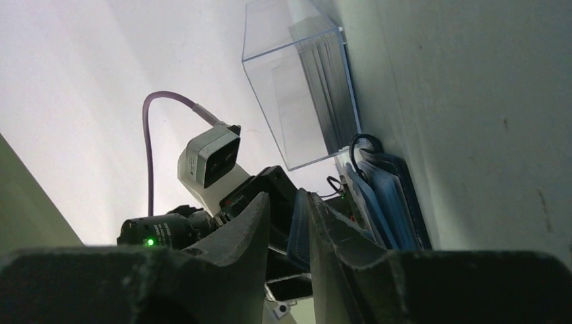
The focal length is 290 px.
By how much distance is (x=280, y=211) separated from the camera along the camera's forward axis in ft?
0.90

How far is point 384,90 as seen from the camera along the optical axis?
0.424 feet

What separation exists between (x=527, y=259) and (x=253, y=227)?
7.4 centimetres

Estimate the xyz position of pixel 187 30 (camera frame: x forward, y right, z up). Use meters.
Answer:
(0.759, -0.267, 0.349)

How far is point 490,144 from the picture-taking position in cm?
6.2

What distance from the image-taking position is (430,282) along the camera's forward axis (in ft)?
0.10

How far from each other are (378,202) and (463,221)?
0.09 m

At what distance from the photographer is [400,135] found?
0.412 feet

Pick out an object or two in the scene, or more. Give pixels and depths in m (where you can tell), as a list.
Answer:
- credit cards [330,88]: 0.195 m
- clear box [297,88]

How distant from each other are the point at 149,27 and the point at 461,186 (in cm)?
86.9

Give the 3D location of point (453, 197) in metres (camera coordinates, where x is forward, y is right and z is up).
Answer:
(0.090, 0.052, -0.011)

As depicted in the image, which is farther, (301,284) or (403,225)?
(301,284)

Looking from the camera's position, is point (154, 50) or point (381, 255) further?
point (154, 50)

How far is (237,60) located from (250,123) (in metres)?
0.18

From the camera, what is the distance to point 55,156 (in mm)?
876

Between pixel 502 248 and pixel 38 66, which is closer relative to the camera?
pixel 502 248

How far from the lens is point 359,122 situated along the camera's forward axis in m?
0.22

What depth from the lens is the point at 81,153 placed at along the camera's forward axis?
0.87 m
